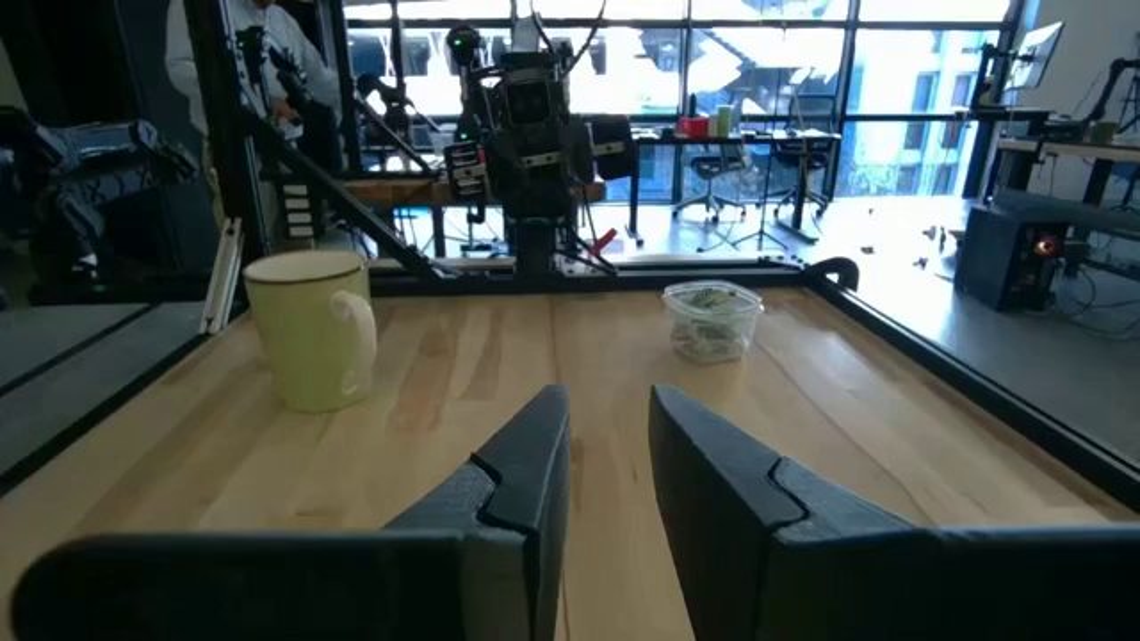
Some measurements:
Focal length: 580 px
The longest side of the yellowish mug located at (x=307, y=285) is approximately 13.4cm.
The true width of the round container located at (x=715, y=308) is 7.5cm.
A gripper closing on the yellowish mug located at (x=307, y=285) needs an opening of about 8.8cm.
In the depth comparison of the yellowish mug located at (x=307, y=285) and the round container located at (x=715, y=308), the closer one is the yellowish mug.
